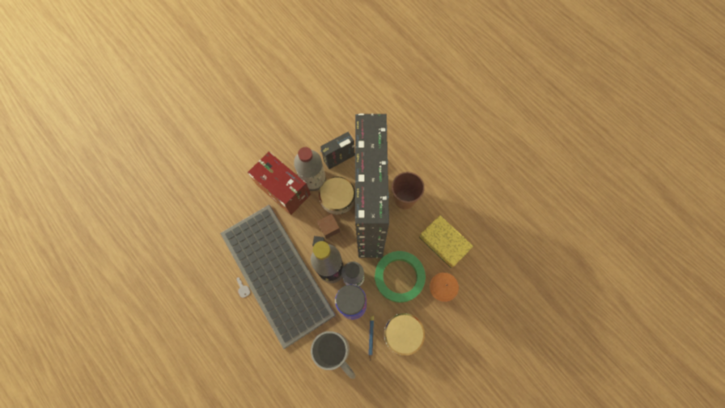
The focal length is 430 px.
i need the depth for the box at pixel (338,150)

974 millimeters

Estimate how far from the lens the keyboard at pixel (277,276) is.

952 millimeters

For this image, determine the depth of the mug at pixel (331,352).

912 millimeters

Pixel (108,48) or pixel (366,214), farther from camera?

pixel (108,48)

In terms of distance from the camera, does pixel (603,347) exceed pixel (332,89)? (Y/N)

N

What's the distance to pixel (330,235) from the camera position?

979 millimeters

